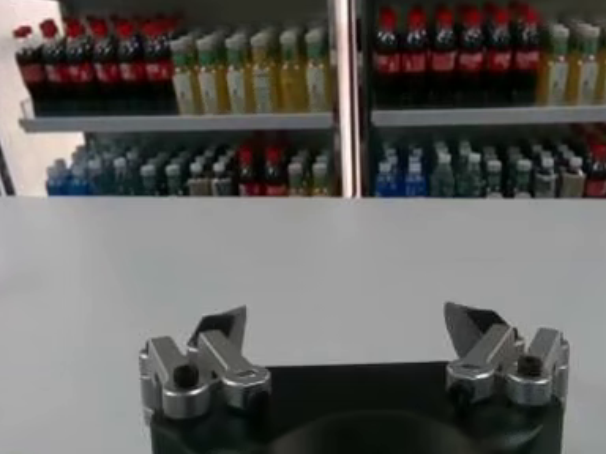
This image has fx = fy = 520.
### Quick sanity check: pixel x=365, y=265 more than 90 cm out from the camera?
No

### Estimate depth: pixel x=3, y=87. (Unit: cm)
Depth: 227.7 cm.

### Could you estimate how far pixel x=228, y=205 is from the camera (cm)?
The camera is 64.1 cm from pixel x=228, y=205.

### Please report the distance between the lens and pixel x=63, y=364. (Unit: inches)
Roughly 15.3 in.

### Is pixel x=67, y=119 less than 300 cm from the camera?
Yes

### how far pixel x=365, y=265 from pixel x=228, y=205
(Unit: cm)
About 22.5 cm, straight-line.

